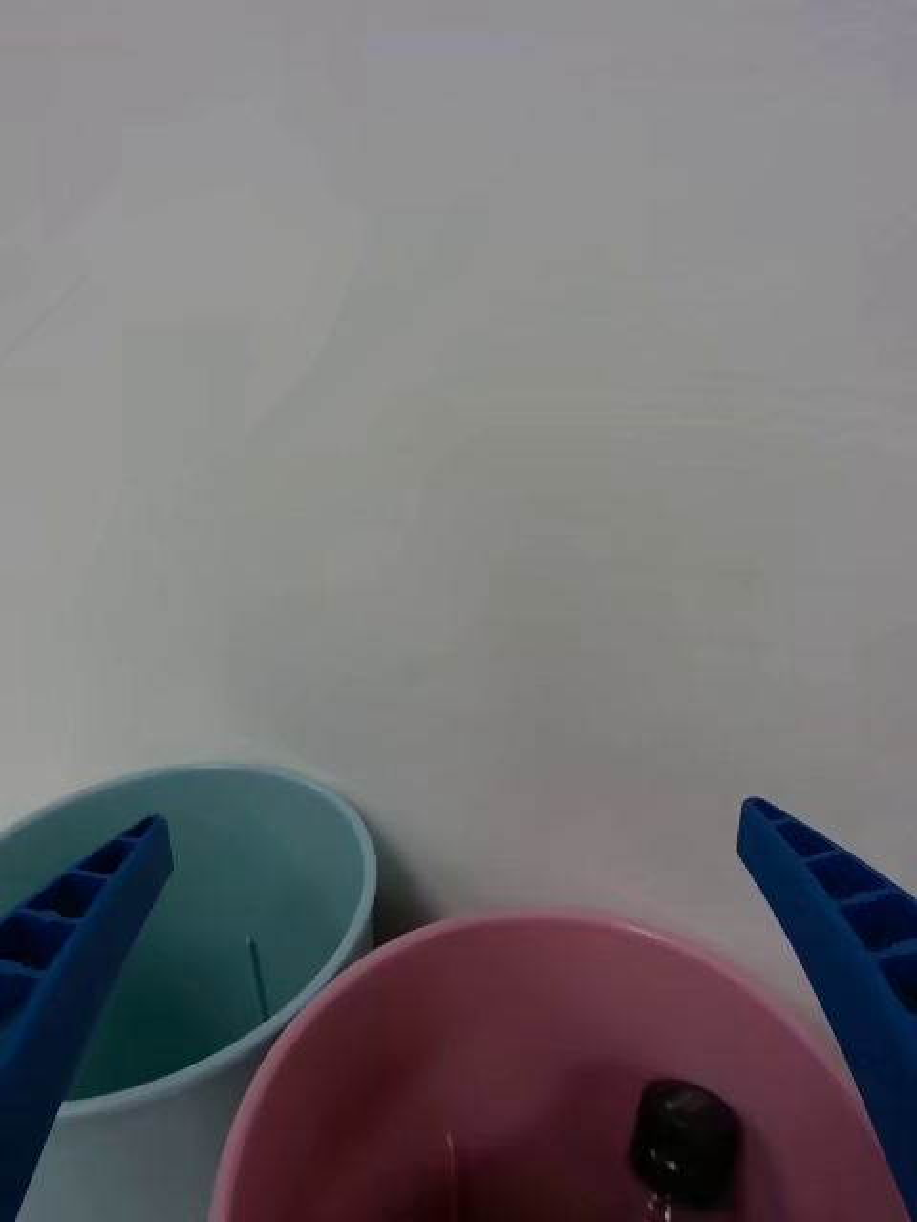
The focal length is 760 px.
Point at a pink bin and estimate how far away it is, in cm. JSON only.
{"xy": [476, 1032], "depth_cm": 26.0}
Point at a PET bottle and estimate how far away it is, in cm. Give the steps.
Location: (684, 1142)
Edge pixels: (629, 1150), (742, 1150)
Span in pixels = 742 - 629 = 113 px
True span ≈ 3.5 cm
Distance = focal length · true span / span in pixels = 760 · 3.5 / 113 = 23.5 cm
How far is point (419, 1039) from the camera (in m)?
0.25
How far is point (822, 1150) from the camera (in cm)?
19.9
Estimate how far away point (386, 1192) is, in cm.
24.2
